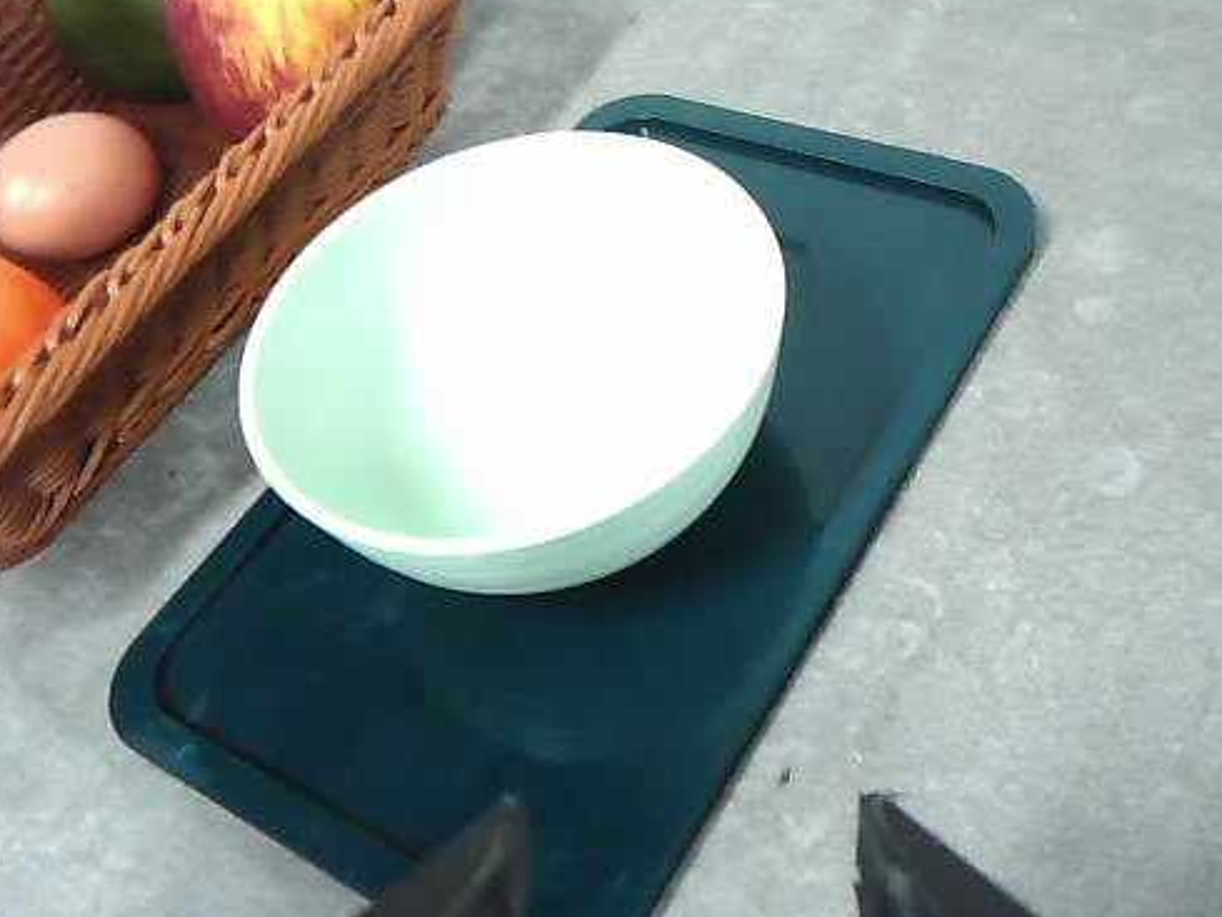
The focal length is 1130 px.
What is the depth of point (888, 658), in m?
0.275
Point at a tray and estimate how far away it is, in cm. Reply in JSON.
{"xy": [356, 705], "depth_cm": 29.0}
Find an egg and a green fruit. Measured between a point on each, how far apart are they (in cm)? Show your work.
Egg: pixel (73, 186), depth ~ 36.9 cm
Green fruit: pixel (106, 11), depth ~ 39.5 cm
Difference in the image plane ~ 7.0 cm
Depth difference = 39.5 - 36.9 = 2.6 cm
Straight-line distance = sqrt(difference in the image plane**2 + depth difference**2) = sqrt(7.0**2 + 2.6**2) = 7.5 cm
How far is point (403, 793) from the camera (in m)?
0.274
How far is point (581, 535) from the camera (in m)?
0.238
